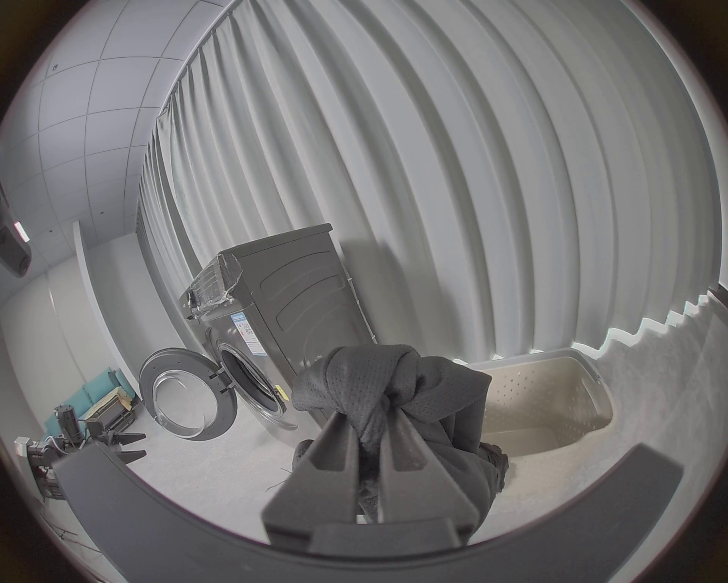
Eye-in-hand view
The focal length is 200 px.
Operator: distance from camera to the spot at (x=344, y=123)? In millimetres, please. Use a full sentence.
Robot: The spot at (x=344, y=123) has a depth from the camera of 608 mm.
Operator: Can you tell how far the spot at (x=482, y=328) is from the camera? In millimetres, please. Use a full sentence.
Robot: In camera coordinates, the spot at (x=482, y=328) has a depth of 737 mm.
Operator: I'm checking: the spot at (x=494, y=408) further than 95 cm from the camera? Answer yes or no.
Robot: no
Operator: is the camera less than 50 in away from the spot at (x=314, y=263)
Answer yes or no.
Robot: yes
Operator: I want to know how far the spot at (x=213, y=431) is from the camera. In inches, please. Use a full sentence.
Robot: The spot at (x=213, y=431) appears at a camera distance of 24.4 in.
